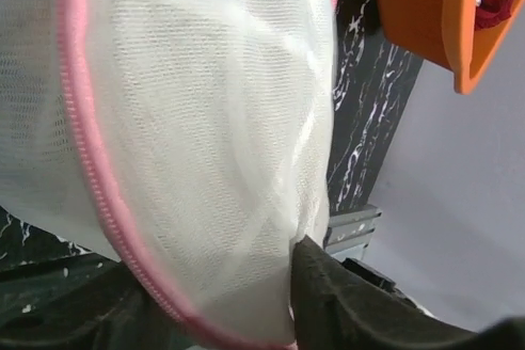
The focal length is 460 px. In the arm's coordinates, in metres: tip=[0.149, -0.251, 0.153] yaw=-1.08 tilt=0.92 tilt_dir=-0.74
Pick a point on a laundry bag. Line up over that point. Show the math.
Laundry bag: pixel (126, 68)
Spot straight below the gripper: (11, 117)
Error right in the picture ≈ -0.026 m, after correcting for the viewing angle (in raw pixels, the point is right of the landing spot)
Error up in the picture ≈ 0.062 m
Picture right, in the arm's axes = (cos(yaw), sin(yaw)) = (cos(-1.08), sin(-1.08)) = (0.471, -0.882)
Picture up, in the arm's axes = (-sin(yaw), cos(yaw)) = (0.882, 0.471)
Move = error right × picture right + error up × picture up = -0.026 × (0.471, -0.882) + 0.062 × (0.882, 0.471) = (0.042, 0.052) m
Target = tip + move = (0.149, -0.251) + (0.042, 0.052) = (0.191, -0.199) m
Length of the move = √(0.042² + 0.052²) = 0.067 m
Lined up to begin with (within 0.02 m)? 0.067 ≥ 0.02, so no
